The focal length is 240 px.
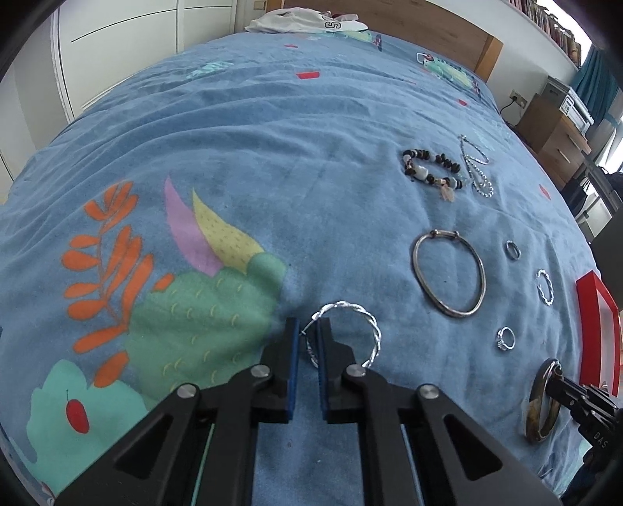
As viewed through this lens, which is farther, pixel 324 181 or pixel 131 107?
pixel 131 107

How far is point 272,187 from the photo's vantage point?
0.15 m

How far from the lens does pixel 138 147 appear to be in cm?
15.7

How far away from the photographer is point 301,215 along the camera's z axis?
0.15 metres

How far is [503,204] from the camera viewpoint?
201 mm

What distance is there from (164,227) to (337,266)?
0.11m

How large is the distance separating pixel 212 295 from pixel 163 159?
0.13m

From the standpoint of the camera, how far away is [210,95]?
0.690 ft

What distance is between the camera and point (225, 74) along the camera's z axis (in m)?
0.26

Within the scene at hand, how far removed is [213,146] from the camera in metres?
0.17

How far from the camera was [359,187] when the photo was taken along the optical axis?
0.17 m

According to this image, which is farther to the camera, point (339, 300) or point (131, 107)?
point (131, 107)

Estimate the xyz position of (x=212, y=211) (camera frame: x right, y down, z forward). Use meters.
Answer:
(-0.060, -0.032, 0.139)

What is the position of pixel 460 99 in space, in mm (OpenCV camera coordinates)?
(496, -531, 521)

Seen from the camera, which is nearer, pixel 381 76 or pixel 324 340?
pixel 324 340

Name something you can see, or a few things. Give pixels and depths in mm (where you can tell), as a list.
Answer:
- chain (474, 167)
- plain bangle (449, 272)
- bedspread (233, 155): 162 mm
- bead bracelet (432, 172)
- twisted hoop (342, 335)

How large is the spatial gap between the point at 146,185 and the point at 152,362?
12.4cm

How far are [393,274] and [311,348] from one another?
0.215 ft
